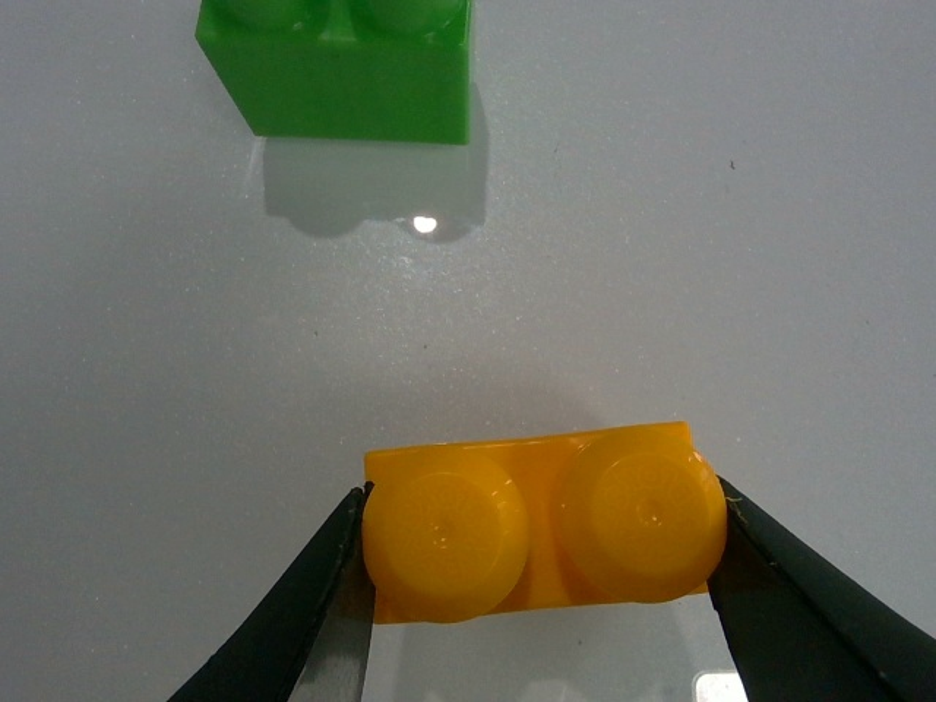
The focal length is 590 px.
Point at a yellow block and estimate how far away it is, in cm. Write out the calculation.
Pixel: (609, 515)
Edge pixels: (363, 541), (724, 506)
Apparent size = √((724 − 363)² + (541 − 506)²) = 363 px
Physical size ≈ 5.5 cm
Depth = focal length × physical size / apparent size = 590 × 5.5 / 363 = 8.9 cm
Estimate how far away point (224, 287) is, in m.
0.161
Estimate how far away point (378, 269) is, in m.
0.162
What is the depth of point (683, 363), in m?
0.156
